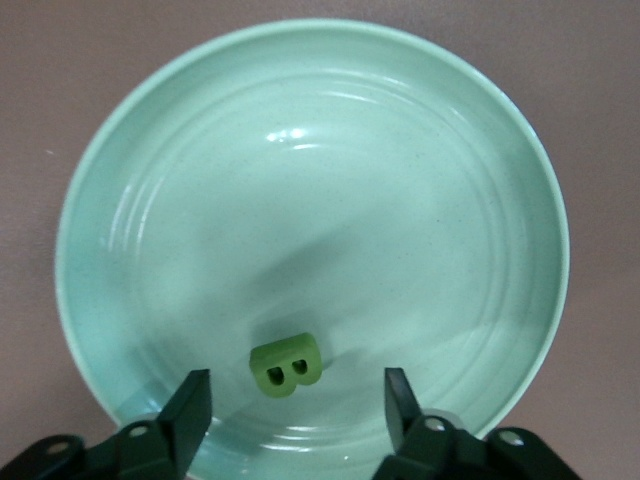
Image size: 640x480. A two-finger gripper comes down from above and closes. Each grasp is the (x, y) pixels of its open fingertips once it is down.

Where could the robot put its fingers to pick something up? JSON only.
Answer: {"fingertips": [[242, 397], [338, 330]]}

